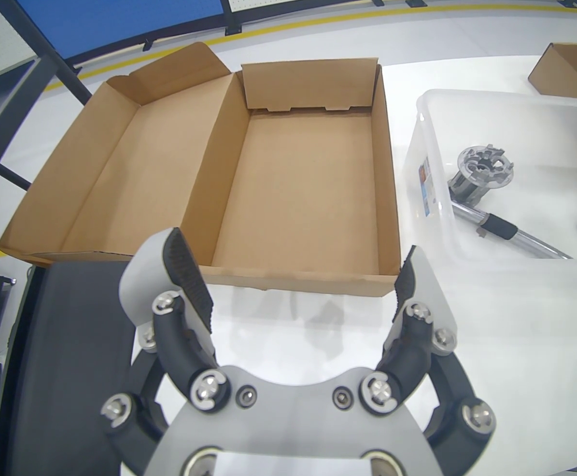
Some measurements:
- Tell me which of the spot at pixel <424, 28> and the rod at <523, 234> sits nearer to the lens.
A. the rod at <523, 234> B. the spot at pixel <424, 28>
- A. the rod at <523, 234>
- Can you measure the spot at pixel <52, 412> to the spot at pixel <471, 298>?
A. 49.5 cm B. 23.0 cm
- A. 49.5 cm
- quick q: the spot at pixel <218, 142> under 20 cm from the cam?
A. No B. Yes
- A. No
